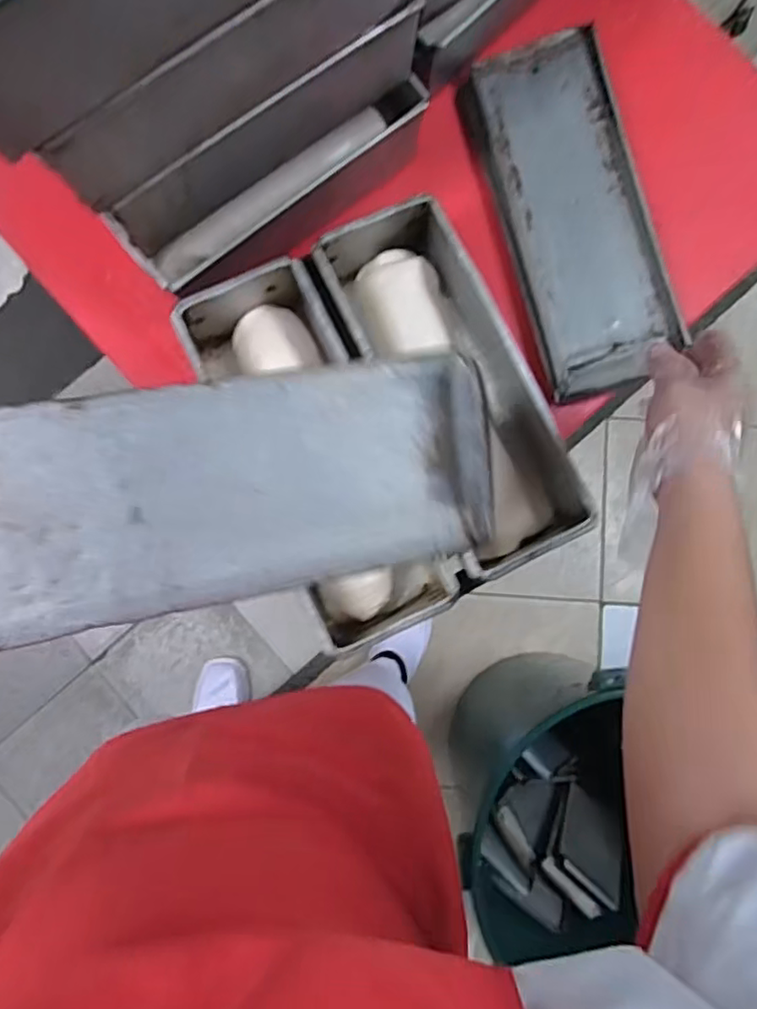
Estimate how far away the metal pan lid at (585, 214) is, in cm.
68.6
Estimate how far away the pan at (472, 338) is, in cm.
63.3
